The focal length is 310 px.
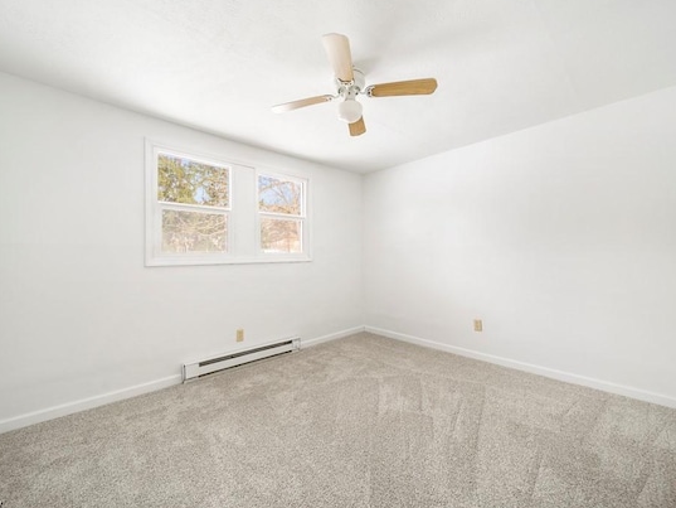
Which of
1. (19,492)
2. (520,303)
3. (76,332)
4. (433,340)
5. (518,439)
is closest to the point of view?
(19,492)

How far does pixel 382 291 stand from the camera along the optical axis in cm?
437

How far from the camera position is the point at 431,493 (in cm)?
151

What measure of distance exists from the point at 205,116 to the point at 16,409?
8.31ft

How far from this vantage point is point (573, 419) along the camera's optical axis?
2.15 metres

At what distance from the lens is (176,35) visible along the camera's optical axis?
5.48 feet

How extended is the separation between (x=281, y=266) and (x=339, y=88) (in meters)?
2.19

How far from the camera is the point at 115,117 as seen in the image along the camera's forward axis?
8.12ft

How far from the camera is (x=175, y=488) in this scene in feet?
5.08

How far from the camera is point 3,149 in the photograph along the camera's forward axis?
2023 mm

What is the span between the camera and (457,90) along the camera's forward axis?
7.50ft

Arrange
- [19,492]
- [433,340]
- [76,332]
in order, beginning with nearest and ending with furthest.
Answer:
[19,492], [76,332], [433,340]

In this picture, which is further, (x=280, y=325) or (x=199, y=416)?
(x=280, y=325)

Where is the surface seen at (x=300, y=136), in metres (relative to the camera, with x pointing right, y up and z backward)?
(-0.39, 1.20, -3.11)

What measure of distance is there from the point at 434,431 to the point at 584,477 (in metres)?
0.76

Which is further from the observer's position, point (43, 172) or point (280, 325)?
point (280, 325)

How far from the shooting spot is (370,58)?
188 centimetres

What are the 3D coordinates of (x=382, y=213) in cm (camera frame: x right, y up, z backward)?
(62, 58, -436)

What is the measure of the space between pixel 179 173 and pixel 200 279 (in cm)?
103

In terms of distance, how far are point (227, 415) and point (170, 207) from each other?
1.86 m

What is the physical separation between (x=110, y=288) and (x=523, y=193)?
12.5 ft

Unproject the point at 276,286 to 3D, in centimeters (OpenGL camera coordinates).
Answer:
(-73, -38, -360)

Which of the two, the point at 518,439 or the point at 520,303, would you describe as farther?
the point at 520,303
